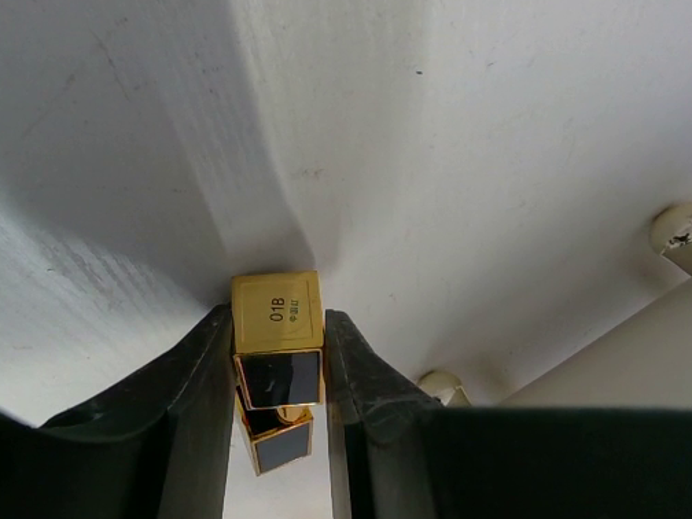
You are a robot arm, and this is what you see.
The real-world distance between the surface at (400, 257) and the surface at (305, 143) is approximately 6cm.
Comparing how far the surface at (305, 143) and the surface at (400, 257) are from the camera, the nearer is the surface at (305, 143).
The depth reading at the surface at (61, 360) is 13cm.
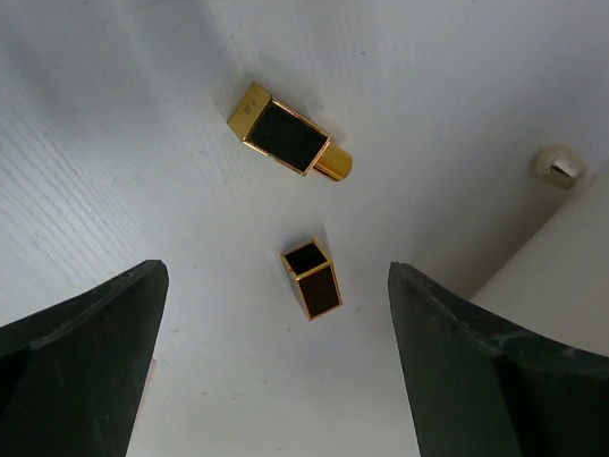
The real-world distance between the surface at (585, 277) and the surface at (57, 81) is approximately 26cm.
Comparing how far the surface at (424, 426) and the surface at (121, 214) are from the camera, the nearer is the surface at (424, 426).
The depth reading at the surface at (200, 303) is 25cm.
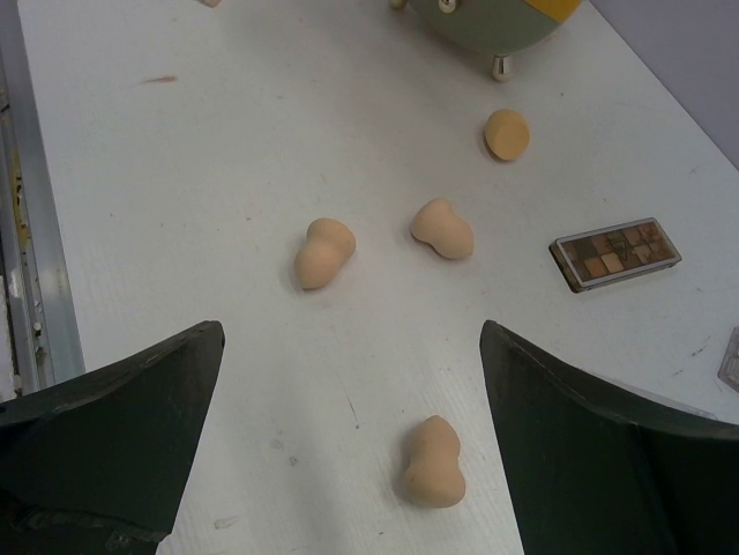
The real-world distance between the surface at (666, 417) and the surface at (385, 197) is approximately 35cm.
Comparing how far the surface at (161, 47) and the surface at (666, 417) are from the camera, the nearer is the surface at (666, 417).
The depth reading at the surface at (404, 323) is 35cm.
